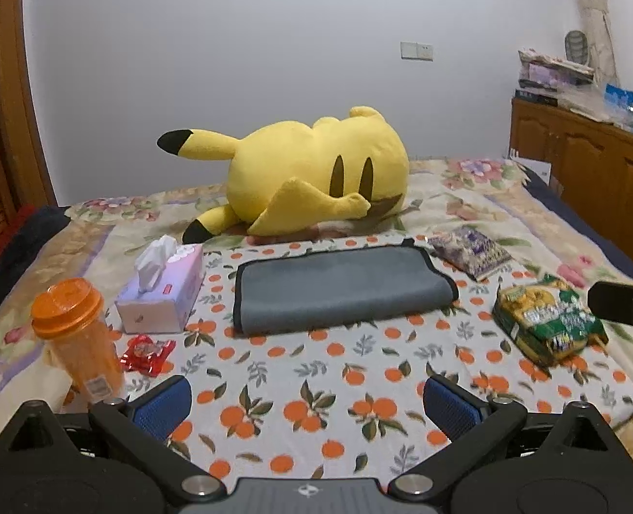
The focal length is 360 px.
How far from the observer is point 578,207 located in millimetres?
1365

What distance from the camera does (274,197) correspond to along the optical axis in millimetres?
657

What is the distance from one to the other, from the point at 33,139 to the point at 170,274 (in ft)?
5.580

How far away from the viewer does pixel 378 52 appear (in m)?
1.576

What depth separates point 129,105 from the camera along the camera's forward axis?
1524 mm

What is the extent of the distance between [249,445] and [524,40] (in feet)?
7.511

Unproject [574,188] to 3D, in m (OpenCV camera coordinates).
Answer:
(1.212, -0.357, 1.367)

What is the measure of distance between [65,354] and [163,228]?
1.903ft

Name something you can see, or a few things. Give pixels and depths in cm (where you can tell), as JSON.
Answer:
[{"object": "yellow plush", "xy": [306, 173]}, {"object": "orange-print cloth", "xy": [330, 395], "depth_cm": 35.8}, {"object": "orange bottle", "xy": [75, 337], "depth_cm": 28.4}, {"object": "grey towel", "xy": [342, 289], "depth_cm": 50.8}]

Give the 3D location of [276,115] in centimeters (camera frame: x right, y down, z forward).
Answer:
(-19.0, -70.0, 167.9)

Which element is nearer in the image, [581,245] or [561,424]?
[561,424]

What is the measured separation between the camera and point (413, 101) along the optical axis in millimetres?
1715

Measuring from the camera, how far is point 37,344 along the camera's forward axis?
0.433m

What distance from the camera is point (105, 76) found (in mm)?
1420

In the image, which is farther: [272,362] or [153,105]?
[153,105]

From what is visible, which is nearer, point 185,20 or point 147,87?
point 185,20

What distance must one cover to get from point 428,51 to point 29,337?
1.955 meters

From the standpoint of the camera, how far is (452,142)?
6.047 ft
